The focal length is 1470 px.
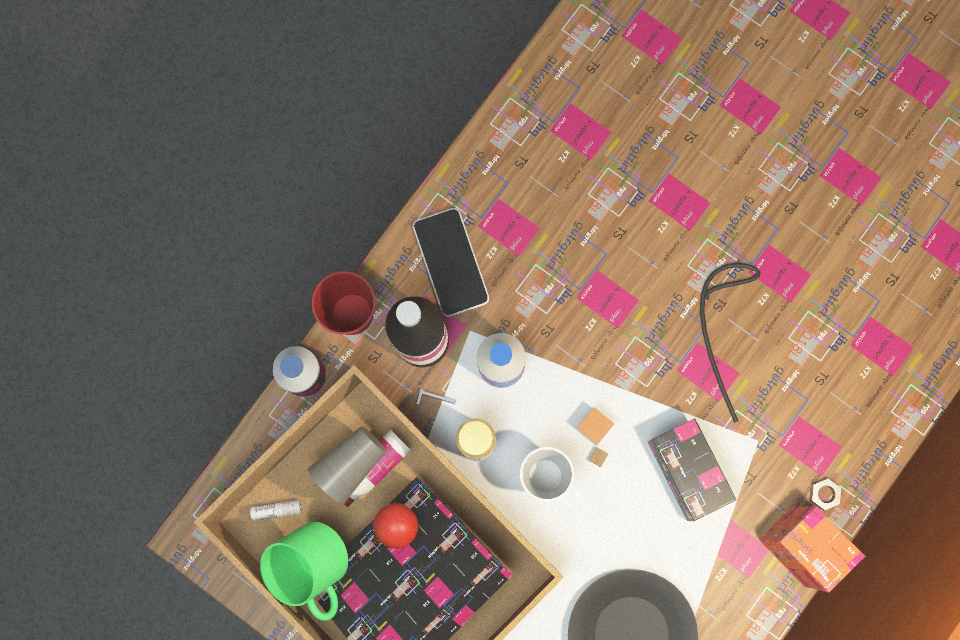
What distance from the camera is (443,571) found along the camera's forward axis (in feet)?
6.348

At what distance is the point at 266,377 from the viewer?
9.958ft

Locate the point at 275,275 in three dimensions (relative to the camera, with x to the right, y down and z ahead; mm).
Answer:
(-427, -93, 3063)

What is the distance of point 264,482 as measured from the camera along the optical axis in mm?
2084

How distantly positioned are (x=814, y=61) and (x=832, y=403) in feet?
1.650

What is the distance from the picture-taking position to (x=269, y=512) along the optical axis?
2.057m

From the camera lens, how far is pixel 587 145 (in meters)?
2.142

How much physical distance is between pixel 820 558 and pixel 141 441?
1603 mm

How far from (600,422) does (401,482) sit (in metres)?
0.295

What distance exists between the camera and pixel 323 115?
3.106m

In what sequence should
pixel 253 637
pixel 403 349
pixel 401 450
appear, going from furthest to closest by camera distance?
pixel 253 637, pixel 401 450, pixel 403 349

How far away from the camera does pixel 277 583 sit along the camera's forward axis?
1965 millimetres

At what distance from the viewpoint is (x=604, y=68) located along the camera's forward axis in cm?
215.7

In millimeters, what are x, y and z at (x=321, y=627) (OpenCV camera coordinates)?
(-222, 431, 2056)

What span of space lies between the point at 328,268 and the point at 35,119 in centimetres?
70.7

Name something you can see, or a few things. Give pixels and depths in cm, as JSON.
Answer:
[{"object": "battery", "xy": [276, 510], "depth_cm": 205.7}, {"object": "bottle", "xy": [417, 331], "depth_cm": 187.4}]

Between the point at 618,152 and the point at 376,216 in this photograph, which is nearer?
the point at 618,152

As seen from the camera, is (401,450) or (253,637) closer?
(401,450)
